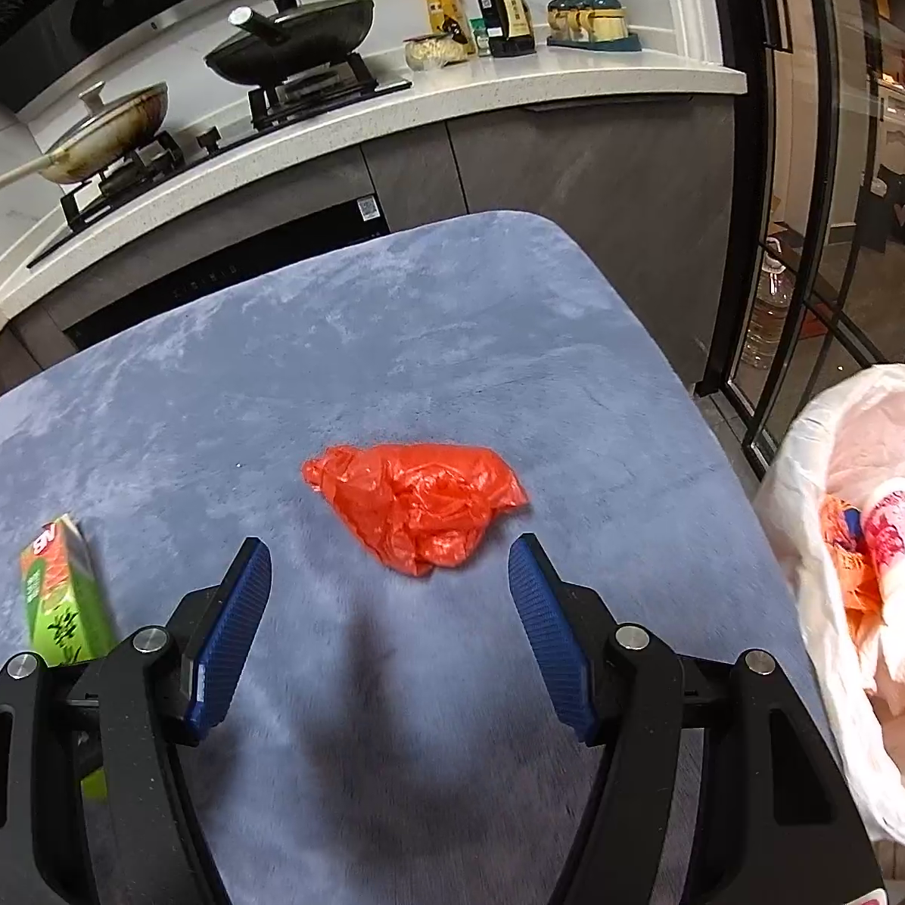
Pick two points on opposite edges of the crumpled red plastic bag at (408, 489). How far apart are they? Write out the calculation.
Actual size ≈ 4.9 cm
Opposite edges: (357, 538), (457, 444)
Size in pixels = √((457 - 357)² + (538 - 444)²) = 137 px
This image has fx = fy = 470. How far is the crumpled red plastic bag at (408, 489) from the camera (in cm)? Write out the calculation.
Distance from the camera = focal length × actual size / size in pixels = 470 × 4.9 / 137 = 16.8 cm
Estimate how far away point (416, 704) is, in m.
0.141
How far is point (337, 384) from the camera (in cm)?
25.7
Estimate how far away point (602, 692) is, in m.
0.063
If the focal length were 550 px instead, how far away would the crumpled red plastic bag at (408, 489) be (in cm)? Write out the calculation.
Distance from the camera = focal length × actual size / size in pixels = 550 × 4.9 / 137 = 19.7 cm
